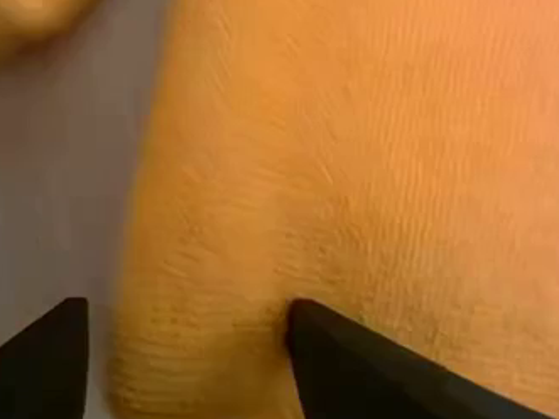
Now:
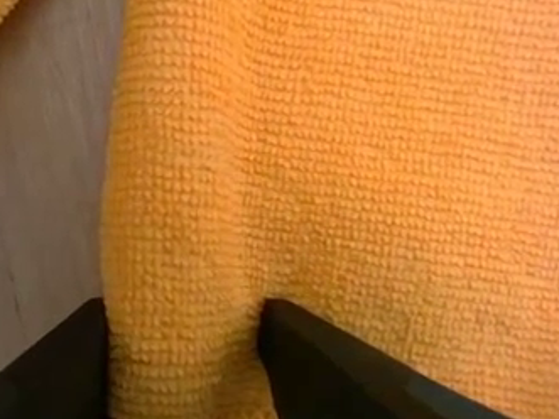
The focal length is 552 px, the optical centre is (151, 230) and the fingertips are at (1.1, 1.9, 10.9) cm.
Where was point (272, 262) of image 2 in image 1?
[303, 260]
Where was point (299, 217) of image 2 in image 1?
[333, 217]
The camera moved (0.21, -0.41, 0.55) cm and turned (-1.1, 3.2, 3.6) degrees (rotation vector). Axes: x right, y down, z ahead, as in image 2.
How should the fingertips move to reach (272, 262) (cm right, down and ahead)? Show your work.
Same point in image 1: (303, 260)
Lens distortion: small
Without the rotation = (303, 260) rotated by (1.1, -3.2, -3.6) degrees = (271, 241)
Disparity in y = 241 - 262 = -21 px
Pixels from centre = 241 - 230 = 11 px
Depth = (focal length * move down - pixels from centre * move ahead) / disparity = (552 * (-0.41) - 11 * 0.55) / (-21) = (-226.32 - 6.05) / (-21) = -232.37 / (-21) = 11.1 cm
Right of the camera = (x - centre x) * depth / focal length = (272 - 151) * 11.1 / 552 = 2.4 cm
Down from the camera = (y - centre y) * depth / focal length = (262 - 230) * 11.1 / 552 = 0.6 cm
Offset = (right, down, depth) - fingertips = (2.4, 0.6, 11.1) - (1.1, 1.9, 10.9) = (1.3, -1.3, 0.2) cm
Would closing now pinch that exact spot? maybe
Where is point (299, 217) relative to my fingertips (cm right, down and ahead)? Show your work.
Same point in image 1: (333, 217)
Lens distortion: small
Without the rotation = (333, 217) rotated by (1.1, -3.2, -3.6) degrees = (298, 196)
Disparity in y = 196 - 217 = -21 px
Pixels from centre = 196 - 230 = -34 px
Depth = (focal length * move down - pixels from centre * move ahead) / disparity = (552 * (-0.41) - (-34) * 0.55) / (-21) = (-226.32 - (-18.7)) / (-21) = -207.62 / (-21) = 9.9 cm
Right of the camera = (x - centre x) * depth / focal length = (299 - 151) * 9.9 / 552 = 2.7 cm
Down from the camera = (y - centre y) * depth / focal length = (217 - 230) * 9.9 / 552 = -0.2 cm
Offset = (right, down, depth) - fingertips = (2.7, -0.2, 9.9) - (1.1, 1.9, 10.9) = (1.6, -2.1, -1.0) cm
Would closing now pinch that exact spot? no
